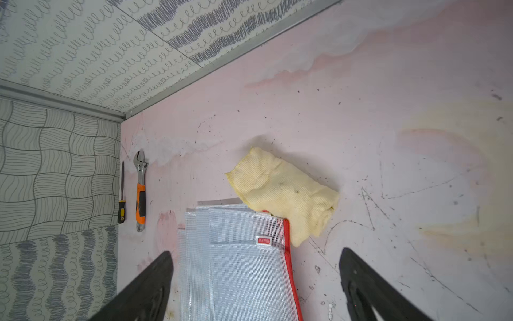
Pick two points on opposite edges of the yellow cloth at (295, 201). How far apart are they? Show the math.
Actual size ≈ 14.7 cm
Edge pixels: (244, 157), (325, 227)
Apparent size = √((325 − 244)² + (227 − 157)²) = 107 px
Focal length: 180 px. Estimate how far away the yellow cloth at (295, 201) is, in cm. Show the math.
Depth = focal length × actual size ÷ apparent size = 180 × 14.7 ÷ 107 = 24.7 cm
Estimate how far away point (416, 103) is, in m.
0.218
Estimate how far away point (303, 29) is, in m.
0.302
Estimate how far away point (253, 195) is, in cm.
26.5
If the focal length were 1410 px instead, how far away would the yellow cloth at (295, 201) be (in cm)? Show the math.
Depth = focal length × actual size ÷ apparent size = 1410 × 14.7 ÷ 107 = 193.7 cm
